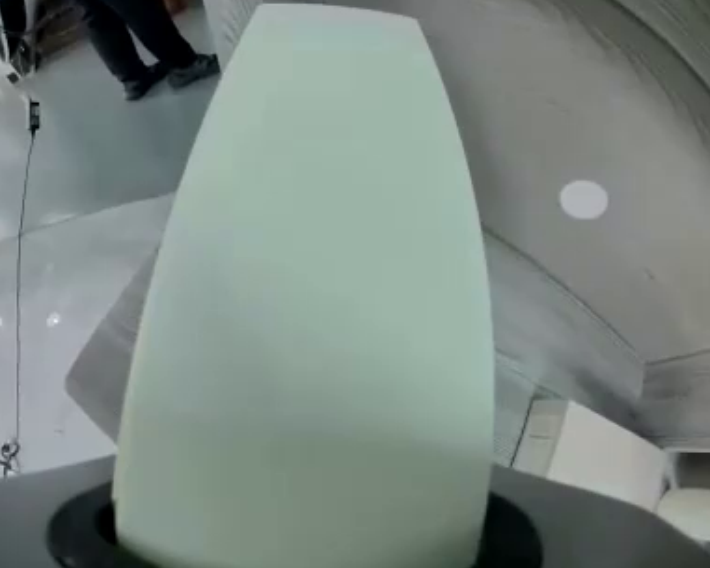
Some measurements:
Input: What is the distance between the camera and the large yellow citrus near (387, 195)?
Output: I can't tell, because I don't see any large yellow citrus.
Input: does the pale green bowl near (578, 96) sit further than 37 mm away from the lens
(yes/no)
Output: I can't spot any pale green bowl.
